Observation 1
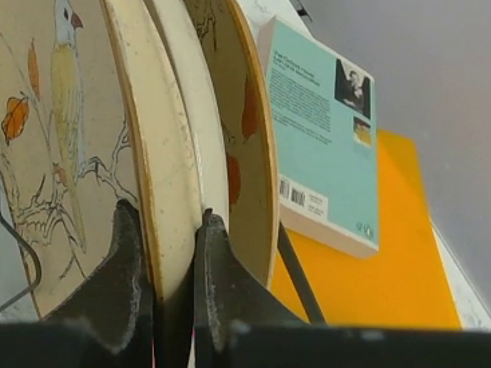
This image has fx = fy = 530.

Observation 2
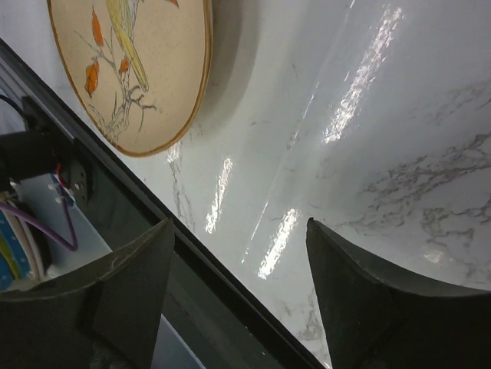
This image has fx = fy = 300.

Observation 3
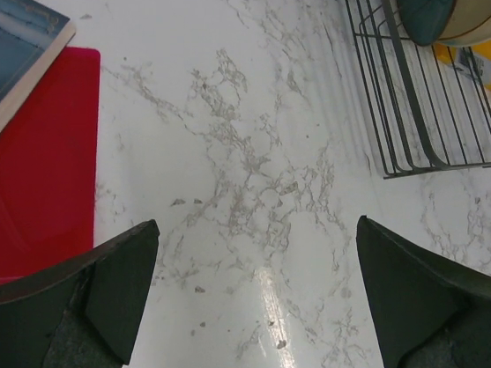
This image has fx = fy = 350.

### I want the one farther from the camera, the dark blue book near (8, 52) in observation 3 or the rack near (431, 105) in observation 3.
That's the rack.

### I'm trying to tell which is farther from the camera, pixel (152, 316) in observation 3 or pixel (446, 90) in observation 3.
Pixel (446, 90) in observation 3 sits farther back.

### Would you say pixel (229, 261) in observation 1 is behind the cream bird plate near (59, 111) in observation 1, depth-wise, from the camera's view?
No

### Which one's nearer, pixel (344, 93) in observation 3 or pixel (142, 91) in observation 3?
It looks like pixel (142, 91) in observation 3 is nearer.

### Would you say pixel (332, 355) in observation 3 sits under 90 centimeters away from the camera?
Yes

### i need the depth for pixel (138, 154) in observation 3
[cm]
Looks like 36.4 centimeters.

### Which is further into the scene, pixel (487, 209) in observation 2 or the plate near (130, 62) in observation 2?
The plate near (130, 62) in observation 2, I'd say.

